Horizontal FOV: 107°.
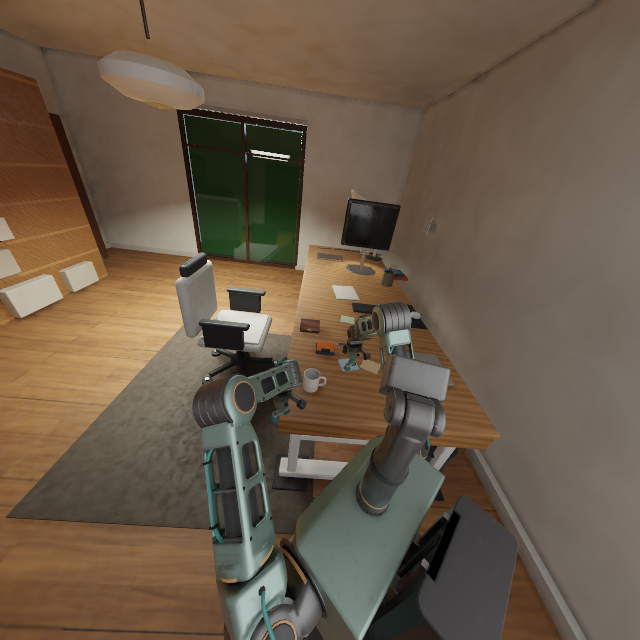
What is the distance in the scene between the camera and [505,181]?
5.998 feet

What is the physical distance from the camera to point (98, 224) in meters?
4.353

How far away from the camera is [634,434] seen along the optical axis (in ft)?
3.237

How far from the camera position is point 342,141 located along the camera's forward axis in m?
3.717

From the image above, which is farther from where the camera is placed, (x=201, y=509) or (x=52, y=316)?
(x=52, y=316)

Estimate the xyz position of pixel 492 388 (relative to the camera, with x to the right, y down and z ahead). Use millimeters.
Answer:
(1266, 503, 1737)

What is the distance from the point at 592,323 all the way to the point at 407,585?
1.493m

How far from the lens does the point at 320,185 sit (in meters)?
4.036

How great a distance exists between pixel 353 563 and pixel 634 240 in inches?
66.01

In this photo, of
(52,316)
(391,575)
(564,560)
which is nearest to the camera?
(391,575)

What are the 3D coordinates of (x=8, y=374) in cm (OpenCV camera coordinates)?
(-256.8, 44.9, 195.1)

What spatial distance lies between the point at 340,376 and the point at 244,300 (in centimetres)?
131.7

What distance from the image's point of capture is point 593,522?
1.087 meters

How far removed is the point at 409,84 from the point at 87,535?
183.78 inches

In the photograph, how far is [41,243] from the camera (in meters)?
2.677

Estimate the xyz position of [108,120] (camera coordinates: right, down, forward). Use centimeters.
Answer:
(-322.6, -304.3, 360.9)

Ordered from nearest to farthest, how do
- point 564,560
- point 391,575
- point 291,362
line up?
point 391,575 → point 291,362 → point 564,560

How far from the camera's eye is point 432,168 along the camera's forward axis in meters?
3.074

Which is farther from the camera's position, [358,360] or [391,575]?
[358,360]

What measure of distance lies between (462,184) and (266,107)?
10.087 ft

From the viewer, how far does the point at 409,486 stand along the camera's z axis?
51.0cm

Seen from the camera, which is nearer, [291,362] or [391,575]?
[391,575]

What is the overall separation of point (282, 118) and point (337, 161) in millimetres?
1004
